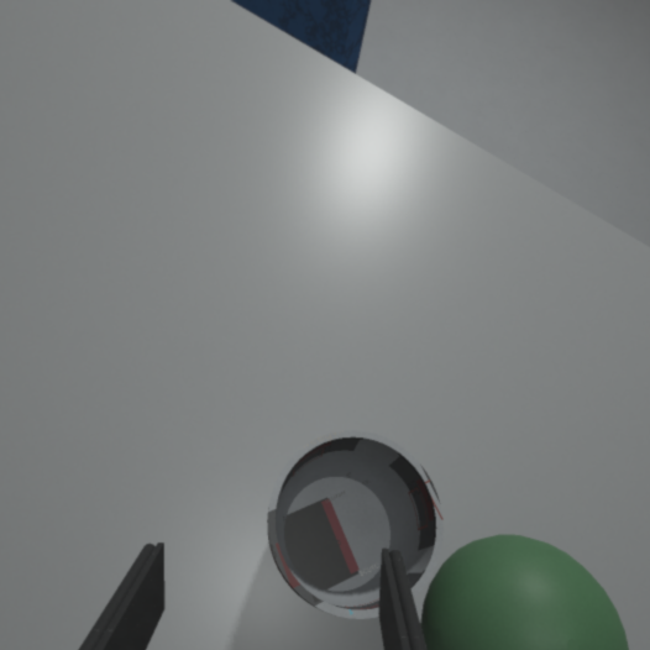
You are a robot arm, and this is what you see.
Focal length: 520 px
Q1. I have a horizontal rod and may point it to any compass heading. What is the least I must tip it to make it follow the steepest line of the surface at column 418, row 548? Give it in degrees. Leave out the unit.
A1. 85

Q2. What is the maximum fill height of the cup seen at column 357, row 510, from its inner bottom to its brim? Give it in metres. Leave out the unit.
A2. 0.042

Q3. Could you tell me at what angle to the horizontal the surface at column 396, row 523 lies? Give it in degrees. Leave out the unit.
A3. 74

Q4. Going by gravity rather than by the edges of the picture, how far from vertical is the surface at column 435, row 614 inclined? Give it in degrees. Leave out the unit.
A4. 12

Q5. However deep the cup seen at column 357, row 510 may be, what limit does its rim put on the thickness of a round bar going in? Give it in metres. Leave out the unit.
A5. 0.056

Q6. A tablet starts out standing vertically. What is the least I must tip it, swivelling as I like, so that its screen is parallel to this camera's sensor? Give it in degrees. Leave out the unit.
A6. 61

